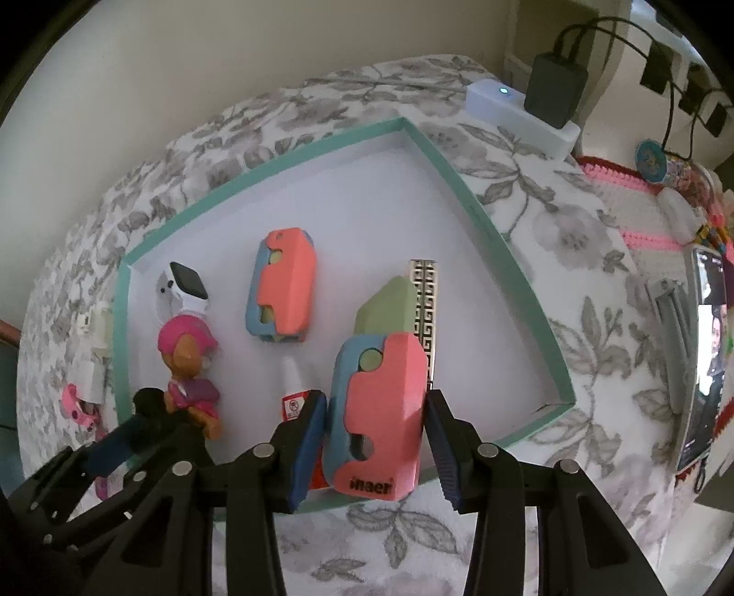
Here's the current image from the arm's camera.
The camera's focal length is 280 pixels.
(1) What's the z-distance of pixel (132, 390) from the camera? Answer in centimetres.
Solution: roughly 17.0 centimetres
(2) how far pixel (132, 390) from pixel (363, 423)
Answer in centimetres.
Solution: roughly 21.0 centimetres
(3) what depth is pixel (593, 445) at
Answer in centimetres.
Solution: roughly 12.7 centimetres
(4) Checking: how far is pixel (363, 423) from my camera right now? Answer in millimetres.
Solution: roughly 106 millimetres
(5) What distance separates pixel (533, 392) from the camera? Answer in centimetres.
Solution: roughly 14.1 centimetres
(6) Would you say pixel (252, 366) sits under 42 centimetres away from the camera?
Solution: yep
